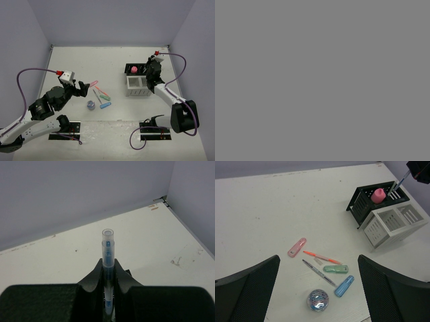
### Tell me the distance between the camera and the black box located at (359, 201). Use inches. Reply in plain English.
The black box located at (359, 201) sits 19.7 in from the camera.

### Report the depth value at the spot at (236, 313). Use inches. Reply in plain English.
The depth of the spot at (236, 313) is 3.1 in.

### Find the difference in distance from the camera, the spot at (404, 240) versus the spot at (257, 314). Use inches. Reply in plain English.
The depth of the spot at (404, 240) minus the depth of the spot at (257, 314) comes out to 18.4 in.

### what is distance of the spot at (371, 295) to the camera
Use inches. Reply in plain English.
The spot at (371, 295) is at a depth of 4.3 in.

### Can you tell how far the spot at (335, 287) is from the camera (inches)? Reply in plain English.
Measured from the camera, the spot at (335, 287) is 16.8 in away.

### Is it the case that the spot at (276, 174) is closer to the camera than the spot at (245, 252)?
nope

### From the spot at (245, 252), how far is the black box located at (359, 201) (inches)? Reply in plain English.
The spot at (245, 252) and the black box located at (359, 201) are 17.4 in apart.

